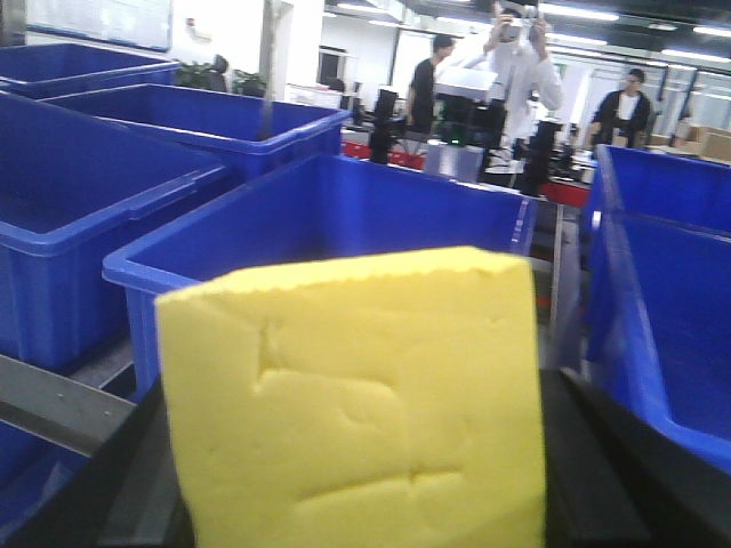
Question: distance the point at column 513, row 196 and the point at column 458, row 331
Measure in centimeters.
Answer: 81.7 centimeters.

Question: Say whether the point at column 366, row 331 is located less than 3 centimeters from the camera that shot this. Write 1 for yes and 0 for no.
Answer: 0

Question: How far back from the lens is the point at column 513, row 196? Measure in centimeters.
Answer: 86.3 centimeters.

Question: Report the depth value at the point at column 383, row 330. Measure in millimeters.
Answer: 79 millimeters.

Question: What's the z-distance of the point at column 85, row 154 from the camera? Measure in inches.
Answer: 33.2 inches.

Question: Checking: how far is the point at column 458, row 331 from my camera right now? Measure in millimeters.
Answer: 80 millimeters.

